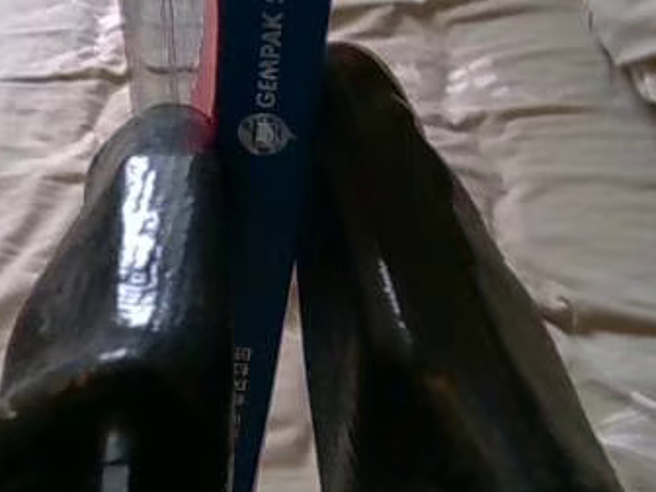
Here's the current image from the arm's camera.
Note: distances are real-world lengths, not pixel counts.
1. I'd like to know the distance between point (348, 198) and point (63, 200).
51.7 cm
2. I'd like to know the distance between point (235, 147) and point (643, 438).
42.0 cm
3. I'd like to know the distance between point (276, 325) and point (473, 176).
51.9 cm
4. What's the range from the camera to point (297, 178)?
7.8 cm
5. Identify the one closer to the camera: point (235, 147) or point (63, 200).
point (235, 147)
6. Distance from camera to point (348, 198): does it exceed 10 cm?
no
